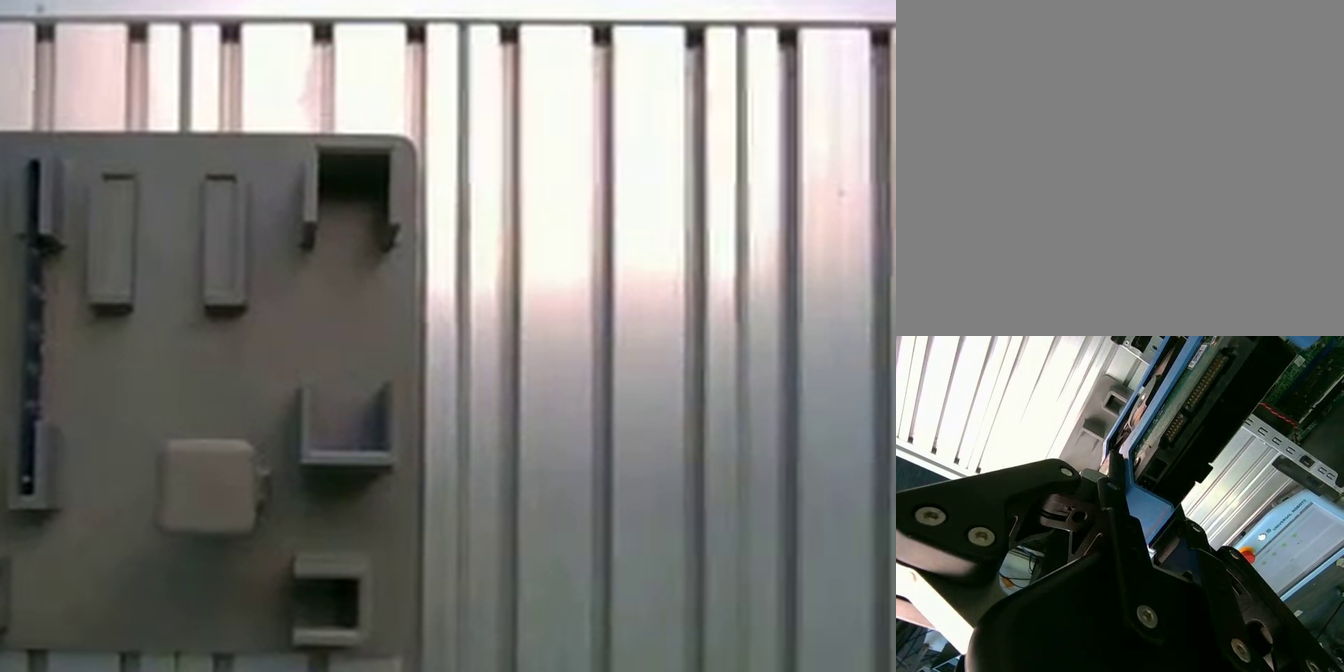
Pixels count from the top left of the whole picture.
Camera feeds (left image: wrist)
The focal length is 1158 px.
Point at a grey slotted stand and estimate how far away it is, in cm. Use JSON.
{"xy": [164, 387], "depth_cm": 48.1}
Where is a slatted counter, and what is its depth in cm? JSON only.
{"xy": [760, 496], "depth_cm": 48.6}
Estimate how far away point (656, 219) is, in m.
0.489
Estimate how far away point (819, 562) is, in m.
0.485
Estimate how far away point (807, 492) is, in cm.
48.5
